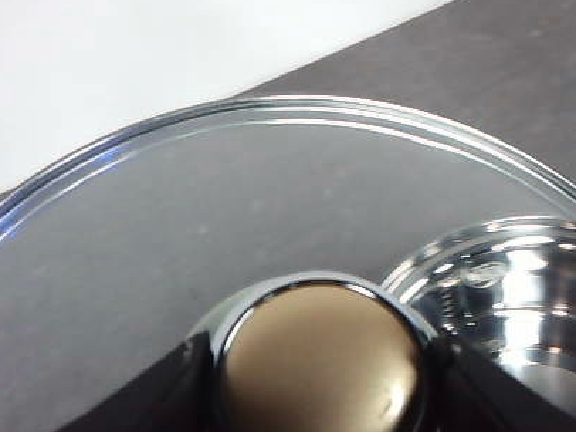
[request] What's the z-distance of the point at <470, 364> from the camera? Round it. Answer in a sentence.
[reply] It's roughly 0.11 meters from the lens.
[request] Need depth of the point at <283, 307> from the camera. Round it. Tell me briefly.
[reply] Roughly 0.12 meters from the viewpoint.
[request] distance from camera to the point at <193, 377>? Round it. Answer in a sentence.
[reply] The point at <193, 377> sits about 0.11 meters away.
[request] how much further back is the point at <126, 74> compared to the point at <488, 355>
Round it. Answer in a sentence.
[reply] The point at <126, 74> sits 0.58 meters further back.
